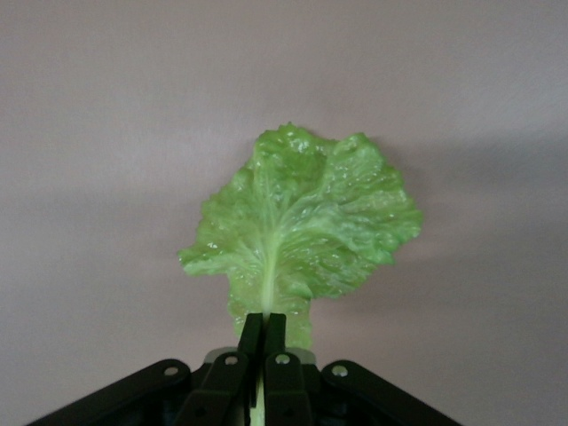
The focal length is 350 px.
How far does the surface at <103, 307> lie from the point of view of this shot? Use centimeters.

Estimated at 28.4cm.

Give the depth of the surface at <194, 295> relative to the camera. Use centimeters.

Close to 27.0cm.

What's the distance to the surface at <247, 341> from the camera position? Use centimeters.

Somewhere near 13.5cm.

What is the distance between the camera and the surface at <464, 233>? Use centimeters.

23.5cm.

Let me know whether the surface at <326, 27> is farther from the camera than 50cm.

No.

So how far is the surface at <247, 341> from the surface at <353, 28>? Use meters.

I'd say 0.201m.

